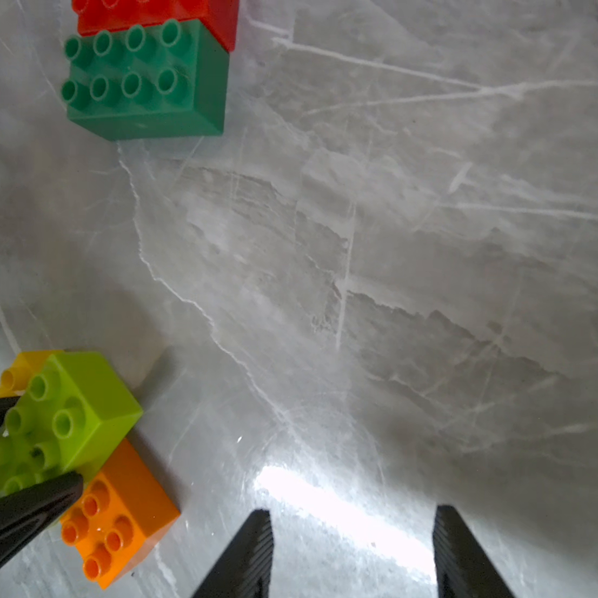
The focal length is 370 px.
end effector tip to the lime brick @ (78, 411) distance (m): 0.10
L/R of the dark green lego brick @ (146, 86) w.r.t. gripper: left
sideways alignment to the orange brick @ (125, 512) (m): 0.09 left
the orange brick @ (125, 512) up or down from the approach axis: down
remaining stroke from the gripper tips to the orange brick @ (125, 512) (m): 0.03
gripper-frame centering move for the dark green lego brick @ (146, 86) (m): 0.08 left and 0.10 up
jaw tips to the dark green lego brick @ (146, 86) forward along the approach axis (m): 0.10
